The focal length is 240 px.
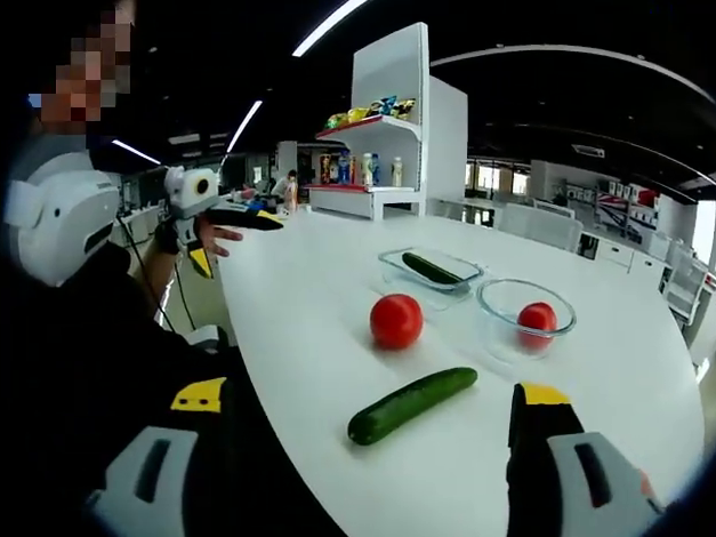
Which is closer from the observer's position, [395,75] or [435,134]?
[395,75]

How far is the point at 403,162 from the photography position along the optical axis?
1297 mm

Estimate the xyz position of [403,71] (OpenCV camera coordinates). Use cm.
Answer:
(26.2, -123.3, 111.0)

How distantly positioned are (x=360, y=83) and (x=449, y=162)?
199.7 cm

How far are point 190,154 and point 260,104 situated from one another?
3316 millimetres

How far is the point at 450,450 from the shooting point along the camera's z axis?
0.16 metres

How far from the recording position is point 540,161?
15.959 ft

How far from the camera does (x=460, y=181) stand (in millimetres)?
3220

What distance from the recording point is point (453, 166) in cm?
305.1

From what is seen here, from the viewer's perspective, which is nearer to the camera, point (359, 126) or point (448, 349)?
point (448, 349)

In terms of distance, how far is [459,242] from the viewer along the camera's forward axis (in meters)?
0.83

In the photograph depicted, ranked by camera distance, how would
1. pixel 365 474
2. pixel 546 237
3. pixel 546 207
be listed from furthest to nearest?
pixel 546 207 > pixel 546 237 > pixel 365 474

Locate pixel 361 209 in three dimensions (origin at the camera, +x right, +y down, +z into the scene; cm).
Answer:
(1.6, -30.4, 121.9)

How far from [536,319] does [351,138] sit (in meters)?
1.53

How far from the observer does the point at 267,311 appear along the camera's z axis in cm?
40.7

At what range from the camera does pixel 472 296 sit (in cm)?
44.9

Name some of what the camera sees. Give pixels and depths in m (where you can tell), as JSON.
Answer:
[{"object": "round glass bowl", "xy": [489, 295]}, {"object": "loose dark green cucumber", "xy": [411, 405], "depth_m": 0.195}, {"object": "loose red tomato", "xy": [397, 321], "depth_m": 0.294}, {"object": "rectangular glass container", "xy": [392, 262]}]

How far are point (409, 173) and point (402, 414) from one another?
1318 millimetres
